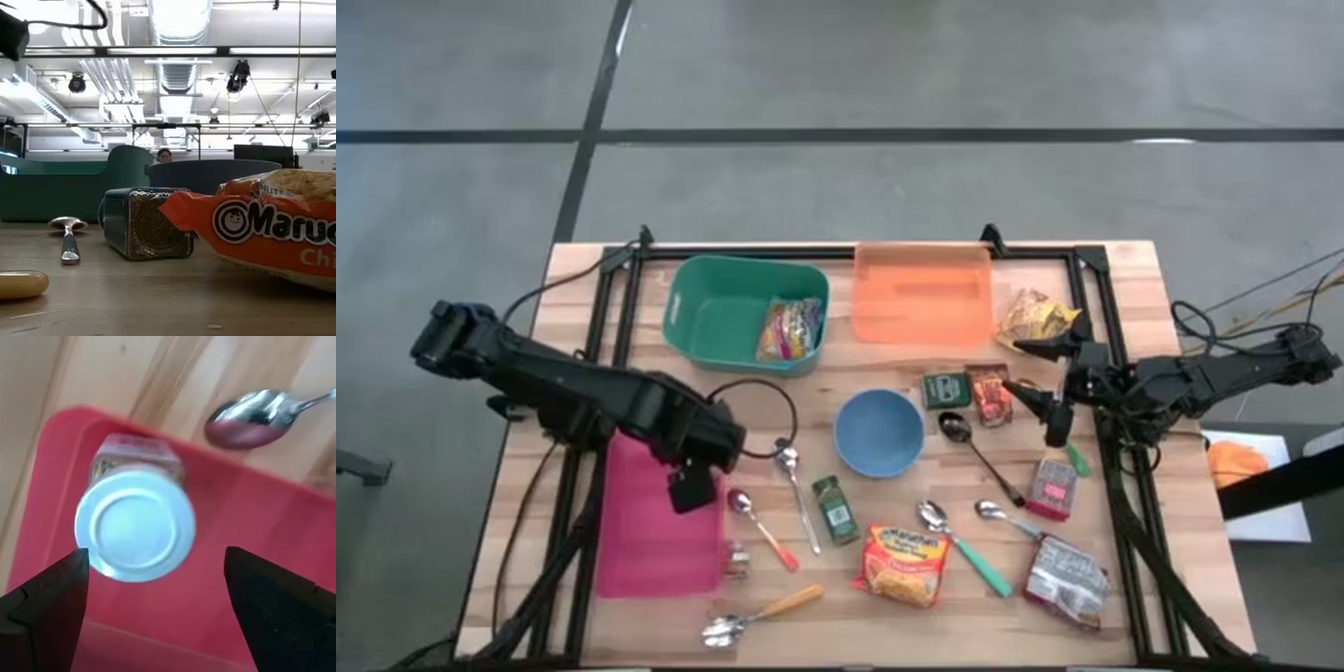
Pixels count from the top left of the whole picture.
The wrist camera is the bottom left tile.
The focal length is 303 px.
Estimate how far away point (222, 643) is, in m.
0.27
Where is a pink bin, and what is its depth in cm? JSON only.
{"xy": [267, 531], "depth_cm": 22.8}
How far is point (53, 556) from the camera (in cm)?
24.1
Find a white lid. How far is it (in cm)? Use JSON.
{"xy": [134, 525], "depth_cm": 10.9}
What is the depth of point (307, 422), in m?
0.20
